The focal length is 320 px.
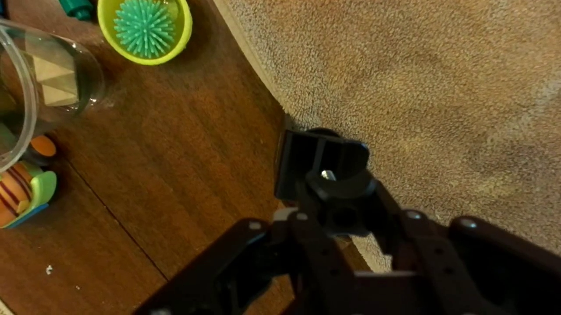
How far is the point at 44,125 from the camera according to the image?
0.196 metres

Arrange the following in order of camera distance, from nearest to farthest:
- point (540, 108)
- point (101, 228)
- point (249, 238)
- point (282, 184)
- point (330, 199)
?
point (249, 238)
point (330, 199)
point (282, 184)
point (540, 108)
point (101, 228)

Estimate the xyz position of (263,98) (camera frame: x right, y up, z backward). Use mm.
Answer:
(-15, 48, -254)

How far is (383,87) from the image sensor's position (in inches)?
9.58

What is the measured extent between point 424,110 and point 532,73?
80mm

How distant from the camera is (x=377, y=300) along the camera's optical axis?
0.278ft

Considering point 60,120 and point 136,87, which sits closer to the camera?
point 60,120

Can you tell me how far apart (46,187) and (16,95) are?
0.073 meters

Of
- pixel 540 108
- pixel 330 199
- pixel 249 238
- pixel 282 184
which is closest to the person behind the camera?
pixel 249 238

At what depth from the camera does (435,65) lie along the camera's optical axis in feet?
0.786

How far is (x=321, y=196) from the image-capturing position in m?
0.154

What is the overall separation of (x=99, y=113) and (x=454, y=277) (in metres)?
0.268

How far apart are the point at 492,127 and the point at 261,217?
20.1 centimetres

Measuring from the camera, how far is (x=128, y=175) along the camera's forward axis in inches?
10.80

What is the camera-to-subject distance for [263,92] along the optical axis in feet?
0.828

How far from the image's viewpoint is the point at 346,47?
23.5cm

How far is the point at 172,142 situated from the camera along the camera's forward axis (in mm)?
265

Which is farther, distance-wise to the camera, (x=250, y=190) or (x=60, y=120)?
(x=250, y=190)

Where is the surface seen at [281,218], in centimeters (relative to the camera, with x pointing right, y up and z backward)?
(-0.1, -2.5, -13.7)

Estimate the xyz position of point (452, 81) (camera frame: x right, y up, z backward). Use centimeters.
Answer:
(12.9, 5.9, -24.4)

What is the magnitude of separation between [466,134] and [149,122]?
0.254 m

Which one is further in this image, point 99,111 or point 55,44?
point 99,111

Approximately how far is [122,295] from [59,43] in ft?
0.761
